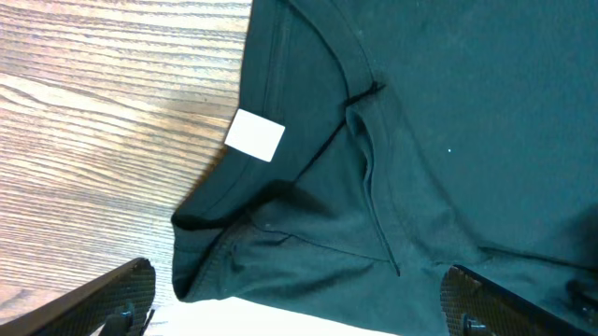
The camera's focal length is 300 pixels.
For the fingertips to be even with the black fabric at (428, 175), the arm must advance 0.141 meters.
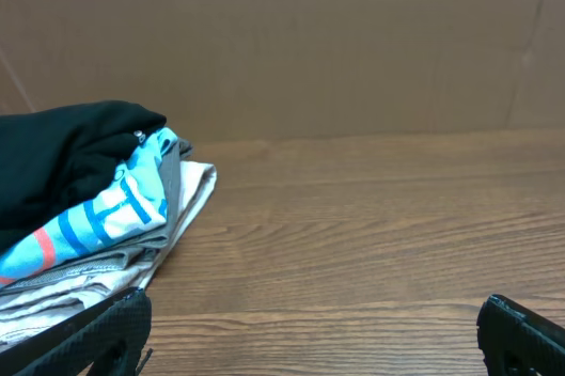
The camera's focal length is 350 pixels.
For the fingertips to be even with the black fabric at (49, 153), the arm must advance 0.225 meters.
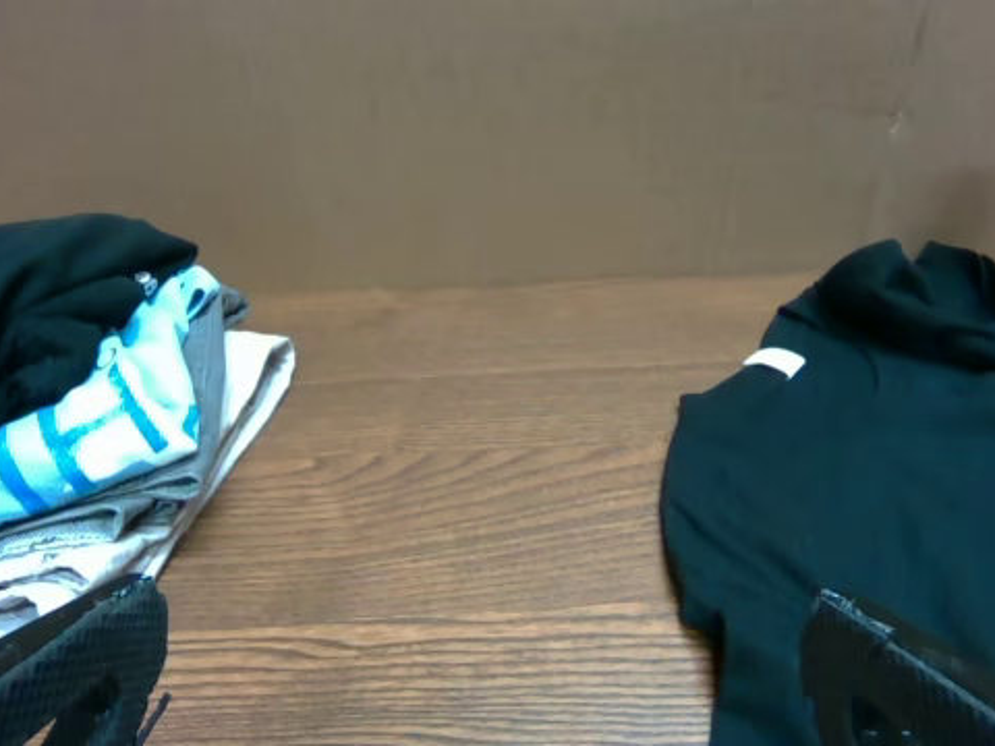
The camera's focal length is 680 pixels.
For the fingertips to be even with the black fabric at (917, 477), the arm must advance 0.232 meters.
